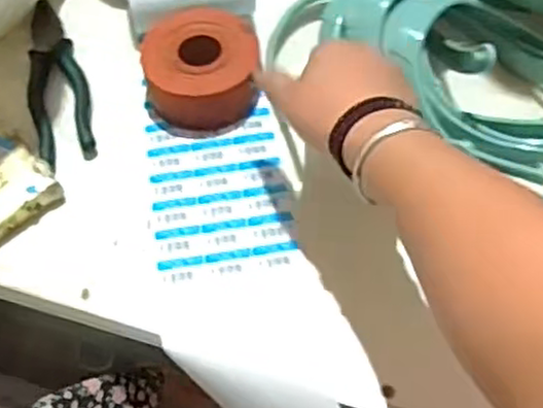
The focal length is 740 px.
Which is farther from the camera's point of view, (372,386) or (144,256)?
(144,256)

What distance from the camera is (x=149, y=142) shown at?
613 millimetres

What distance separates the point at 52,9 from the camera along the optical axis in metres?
0.694

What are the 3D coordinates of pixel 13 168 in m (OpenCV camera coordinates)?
(-0.203, -0.028, 0.568)

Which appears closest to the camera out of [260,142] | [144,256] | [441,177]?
[441,177]

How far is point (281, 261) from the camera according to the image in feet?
1.789

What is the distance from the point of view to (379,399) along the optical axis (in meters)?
0.494

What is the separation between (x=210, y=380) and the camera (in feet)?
1.683

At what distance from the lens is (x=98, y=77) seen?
2.121 feet

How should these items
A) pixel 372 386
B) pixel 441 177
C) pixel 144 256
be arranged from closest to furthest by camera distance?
pixel 441 177
pixel 372 386
pixel 144 256

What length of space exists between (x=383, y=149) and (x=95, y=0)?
414mm

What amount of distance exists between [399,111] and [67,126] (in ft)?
1.016

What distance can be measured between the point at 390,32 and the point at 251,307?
24.6cm

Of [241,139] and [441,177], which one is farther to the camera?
[241,139]

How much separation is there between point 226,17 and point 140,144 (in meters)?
0.134

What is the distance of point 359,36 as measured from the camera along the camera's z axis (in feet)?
2.027

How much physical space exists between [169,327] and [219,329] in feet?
0.117

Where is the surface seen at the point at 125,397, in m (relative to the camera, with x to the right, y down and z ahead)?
(-0.119, 0.157, 0.596)

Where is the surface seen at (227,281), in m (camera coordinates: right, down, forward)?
(-0.032, 0.056, 0.537)

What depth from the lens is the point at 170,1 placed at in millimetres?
649

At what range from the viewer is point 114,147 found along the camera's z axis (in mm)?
610

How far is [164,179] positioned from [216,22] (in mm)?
146

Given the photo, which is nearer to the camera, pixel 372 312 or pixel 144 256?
pixel 144 256
